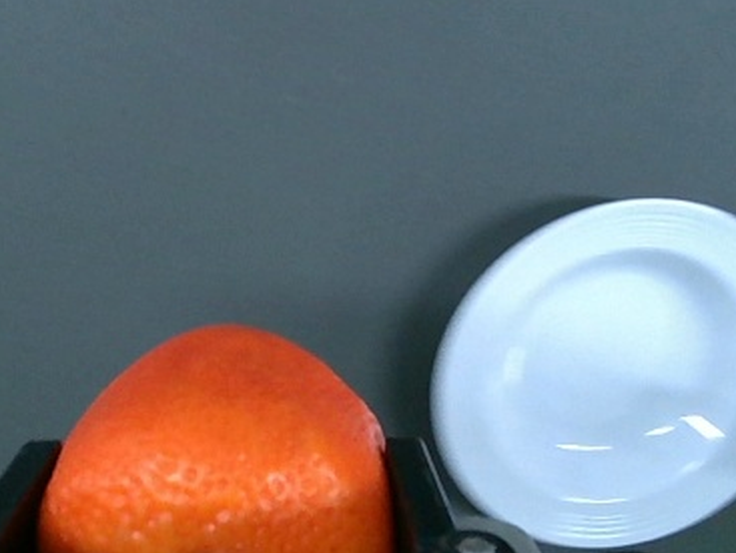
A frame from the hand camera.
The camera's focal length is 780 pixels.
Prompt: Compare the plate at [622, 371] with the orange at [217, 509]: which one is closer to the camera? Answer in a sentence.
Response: Between the plate at [622, 371] and the orange at [217, 509], the one more in the foreground is the orange.

